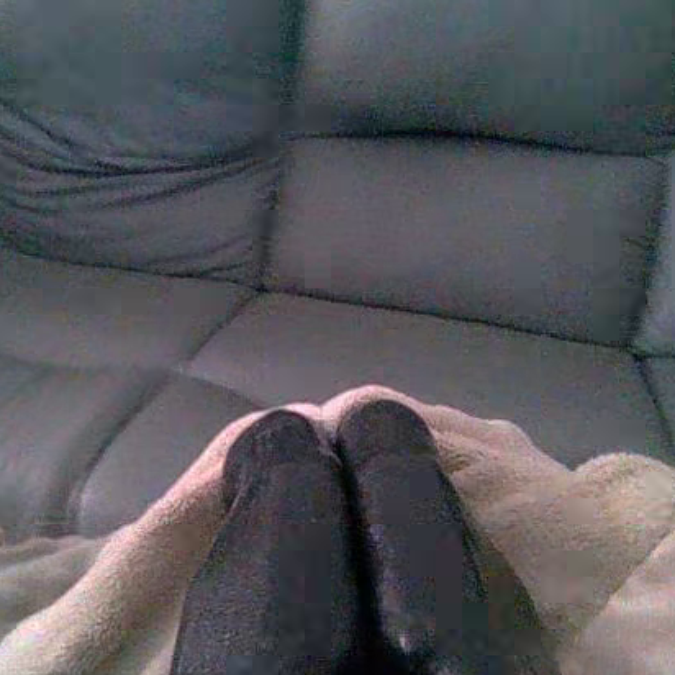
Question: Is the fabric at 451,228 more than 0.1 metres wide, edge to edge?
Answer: yes

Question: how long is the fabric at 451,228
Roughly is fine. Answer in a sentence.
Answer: The object referred to as the fabric at 451,228 is roughly 0.53 metres long.

